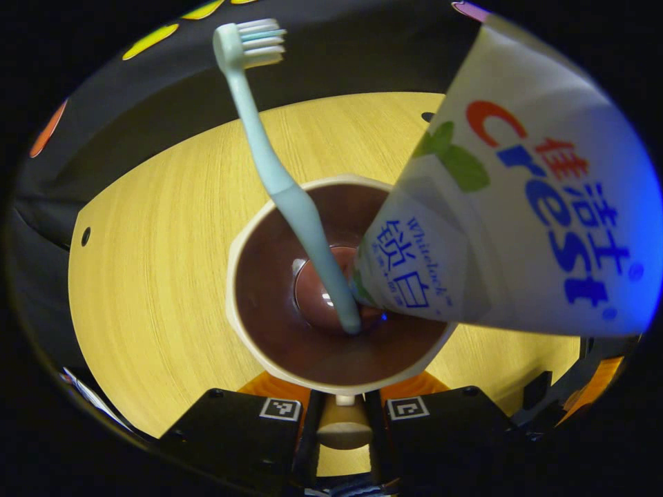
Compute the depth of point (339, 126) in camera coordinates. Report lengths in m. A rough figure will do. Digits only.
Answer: 0.30
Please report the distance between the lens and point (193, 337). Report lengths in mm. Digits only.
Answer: 236
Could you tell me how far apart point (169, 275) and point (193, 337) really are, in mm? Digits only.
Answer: 109
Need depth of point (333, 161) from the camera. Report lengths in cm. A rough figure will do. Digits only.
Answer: 29
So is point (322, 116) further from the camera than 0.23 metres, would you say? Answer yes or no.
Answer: Yes.
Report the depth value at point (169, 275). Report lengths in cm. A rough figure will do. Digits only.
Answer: 26
